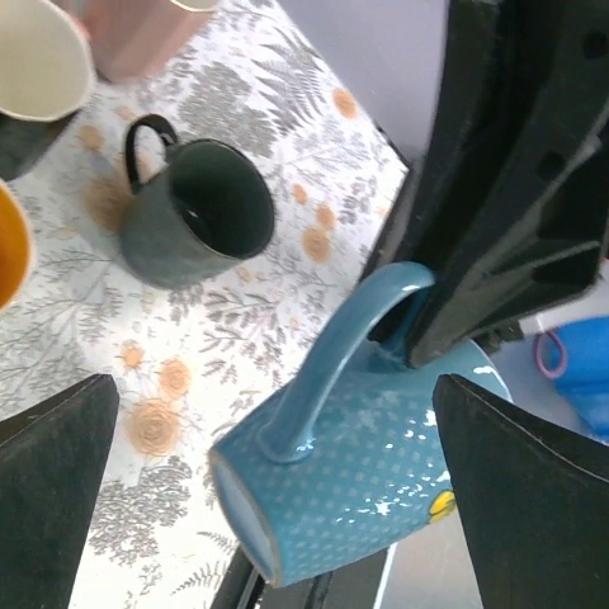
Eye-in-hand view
How much jaw opening does the black mug near (215, 222) require? In centimetres, please. Answer: Around 10.0 centimeters.
What's the distance to the blue mug near (326, 466) from the camera position? In centimetres, please. Answer: Around 18.0 centimeters.
From the camera, how far is the black mug near (215, 222)? In centimetres, please. Answer: Around 44.8 centimeters.
